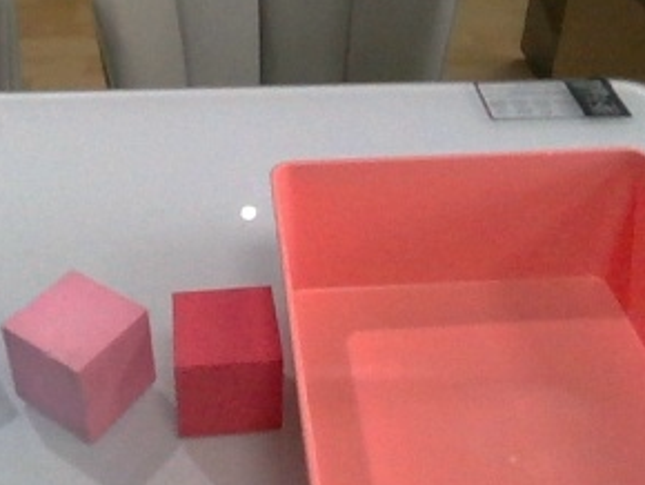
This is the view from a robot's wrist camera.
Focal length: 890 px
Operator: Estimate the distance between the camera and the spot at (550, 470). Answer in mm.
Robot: It's 490 mm away.
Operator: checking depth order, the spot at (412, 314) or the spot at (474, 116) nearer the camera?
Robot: The spot at (412, 314) is closest.
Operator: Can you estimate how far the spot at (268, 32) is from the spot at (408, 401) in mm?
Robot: Around 543 mm.
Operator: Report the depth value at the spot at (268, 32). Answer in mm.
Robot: About 948 mm from the camera.
